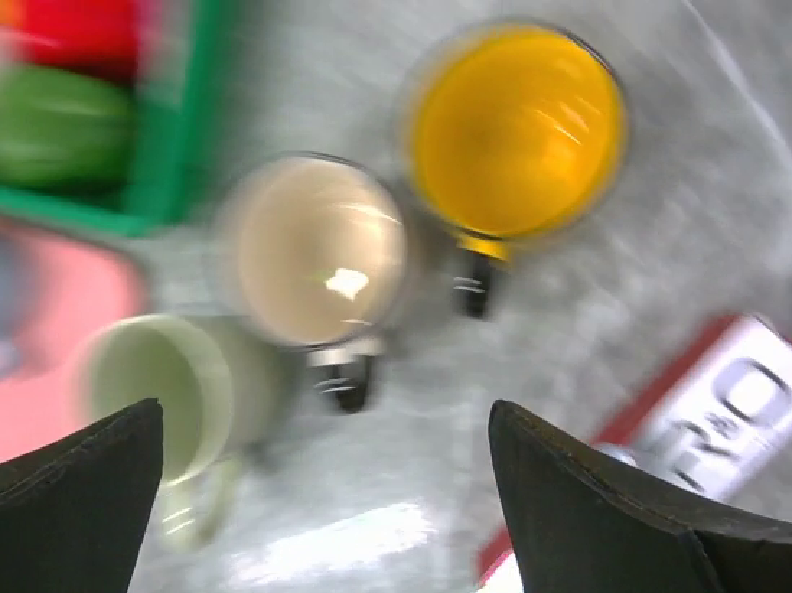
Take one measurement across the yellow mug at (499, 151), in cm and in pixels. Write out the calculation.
Physical size ≈ 8.5 cm
Edge pixels: (426, 79), (569, 220)
Apparent size = √((569 − 426)² + (220 − 79)²) = 201 px
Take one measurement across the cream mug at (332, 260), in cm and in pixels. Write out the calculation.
Physical size ≈ 8.6 cm
Edge pixels: (263, 335), (391, 197)
Apparent size = √((391 − 263)² + (335 − 197)²) = 188 px
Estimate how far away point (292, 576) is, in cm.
36.2
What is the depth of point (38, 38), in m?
0.325
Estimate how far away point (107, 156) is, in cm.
33.5
